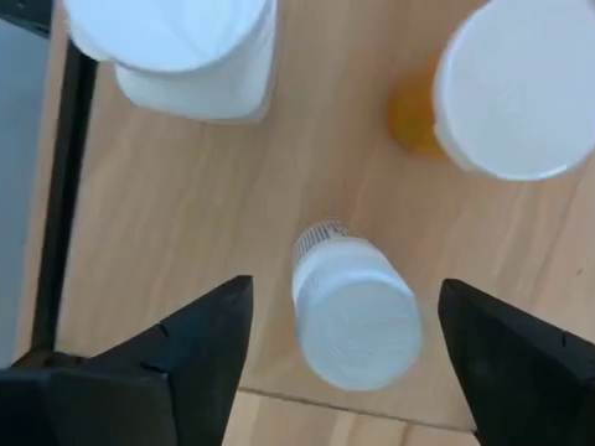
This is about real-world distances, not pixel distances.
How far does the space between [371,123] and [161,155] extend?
8.4 cm

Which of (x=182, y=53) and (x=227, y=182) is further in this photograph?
(x=227, y=182)

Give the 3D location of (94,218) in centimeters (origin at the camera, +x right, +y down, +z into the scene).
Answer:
(-8.1, -0.2, 16.4)

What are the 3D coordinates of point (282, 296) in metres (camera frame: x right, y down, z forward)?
(-0.006, 0.032, 0.174)

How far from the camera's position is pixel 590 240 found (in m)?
0.220

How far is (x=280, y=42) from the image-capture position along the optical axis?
15.3 cm

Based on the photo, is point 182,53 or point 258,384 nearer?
point 182,53

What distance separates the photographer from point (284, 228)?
0.168 m

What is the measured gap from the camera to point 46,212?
176 mm

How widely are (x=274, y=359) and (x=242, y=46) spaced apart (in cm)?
13.6

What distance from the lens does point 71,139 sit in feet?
0.550

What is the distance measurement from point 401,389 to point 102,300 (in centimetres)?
13.9

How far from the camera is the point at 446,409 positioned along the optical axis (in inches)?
7.37

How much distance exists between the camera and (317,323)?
0.107 meters

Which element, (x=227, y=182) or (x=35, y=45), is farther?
(x=35, y=45)

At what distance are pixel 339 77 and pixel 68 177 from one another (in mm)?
119

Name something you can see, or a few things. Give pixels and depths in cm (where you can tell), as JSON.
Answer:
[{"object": "larger white bottle", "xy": [180, 56], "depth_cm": 8.3}, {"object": "orange bottle", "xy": [415, 118]}, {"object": "small white bottle", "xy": [355, 319], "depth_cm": 10.7}]

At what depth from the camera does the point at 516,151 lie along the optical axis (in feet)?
0.329
